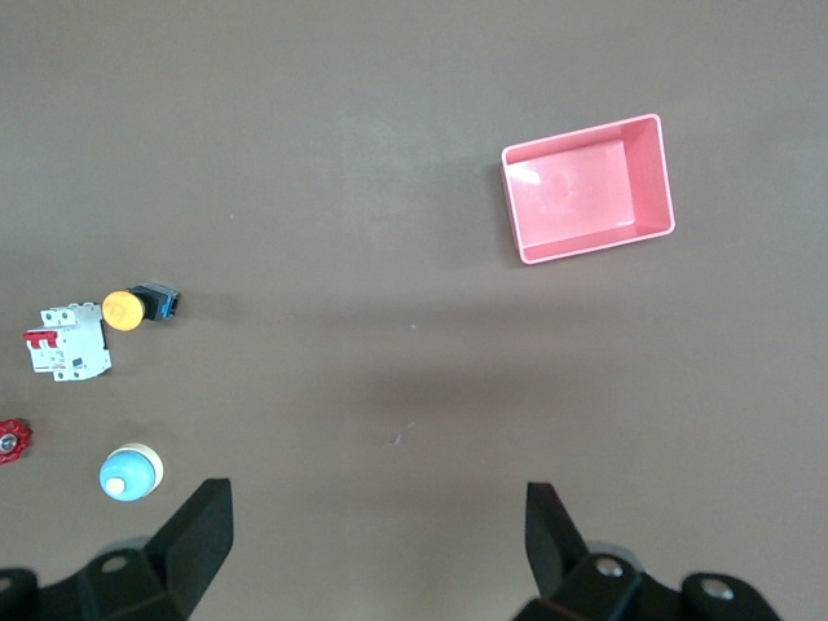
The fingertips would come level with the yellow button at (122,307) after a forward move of 13 inches.
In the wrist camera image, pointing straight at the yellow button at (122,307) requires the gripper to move up.
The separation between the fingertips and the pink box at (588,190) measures 17 inches.
